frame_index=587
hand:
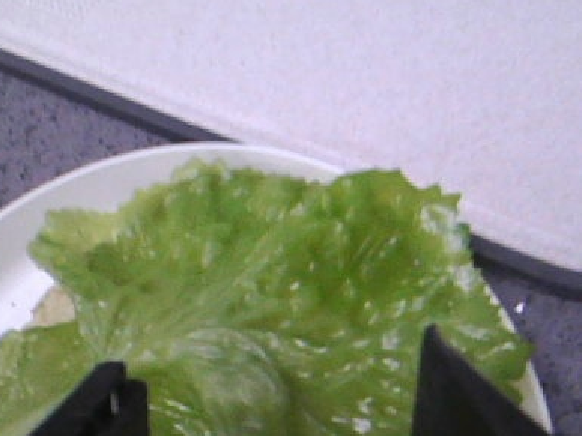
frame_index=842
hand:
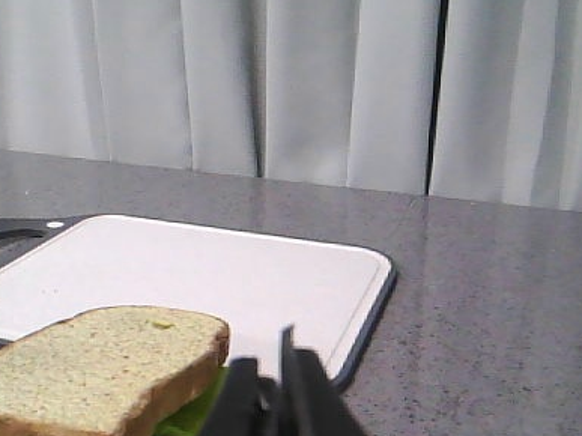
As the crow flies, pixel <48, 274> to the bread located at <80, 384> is 10.8 inches.
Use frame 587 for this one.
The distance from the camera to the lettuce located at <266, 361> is 6.7 inches.
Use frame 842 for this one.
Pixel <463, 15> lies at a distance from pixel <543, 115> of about 5.1 inches.
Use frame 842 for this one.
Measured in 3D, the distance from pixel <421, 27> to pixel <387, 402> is 17.2 inches.
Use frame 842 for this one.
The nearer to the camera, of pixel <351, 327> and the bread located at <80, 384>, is the bread located at <80, 384>.
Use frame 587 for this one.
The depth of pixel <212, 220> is 8.1 inches.
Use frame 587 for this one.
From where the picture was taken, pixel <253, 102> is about 10.0 inches away.
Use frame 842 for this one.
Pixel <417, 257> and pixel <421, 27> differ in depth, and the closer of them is pixel <417, 257>.
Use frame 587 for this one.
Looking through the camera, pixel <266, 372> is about 6.6 inches away.
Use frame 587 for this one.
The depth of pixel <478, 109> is 9.7 inches.
